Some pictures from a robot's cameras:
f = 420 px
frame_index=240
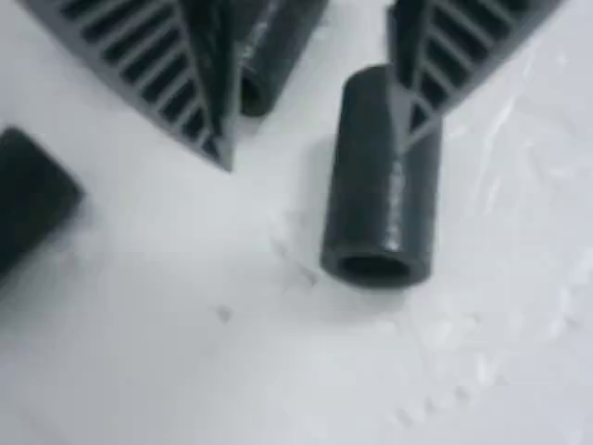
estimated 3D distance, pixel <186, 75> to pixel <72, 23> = 18 mm.
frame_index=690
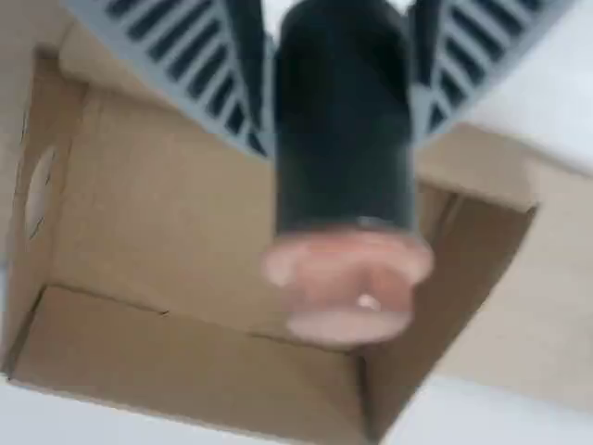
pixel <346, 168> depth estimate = 95 mm.
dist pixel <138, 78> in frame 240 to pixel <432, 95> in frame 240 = 54 mm.
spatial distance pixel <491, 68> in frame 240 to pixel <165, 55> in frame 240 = 55 mm.
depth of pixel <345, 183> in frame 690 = 94 mm.
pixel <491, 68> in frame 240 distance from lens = 73 mm.
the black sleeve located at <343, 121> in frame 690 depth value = 98 mm.
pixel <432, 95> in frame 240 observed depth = 82 mm.
